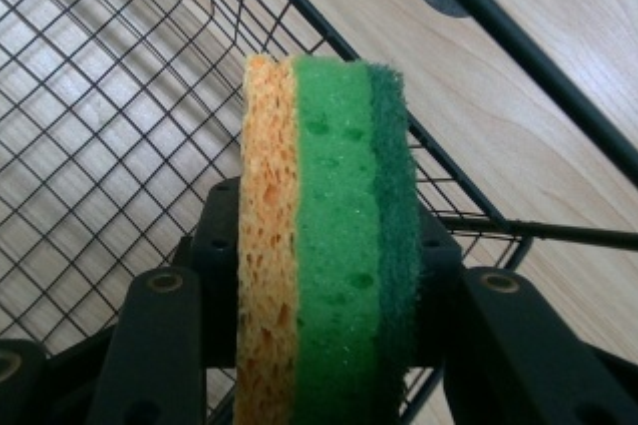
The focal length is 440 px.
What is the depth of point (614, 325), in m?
0.212
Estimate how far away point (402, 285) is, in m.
0.065
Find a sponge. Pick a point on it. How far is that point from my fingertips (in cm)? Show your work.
Where the fingertips would meet: pixel (304, 209), depth ~ 11.2 cm
Sponge: pixel (328, 217), depth ~ 6.6 cm
Forward = object depth - fingertip depth = 6.6 - 11.2 = -4.6 cm
Right of the fingertips ~ 0.0 cm
Down from the fingertips ~ -0.2 cm
Total distance = sqrt(forward**2 + right**2 + down**2) = sqrt((-4.6)**2 + 0.0**2 + (-0.2)**2) = 4.6 cm
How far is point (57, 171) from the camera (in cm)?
15.8
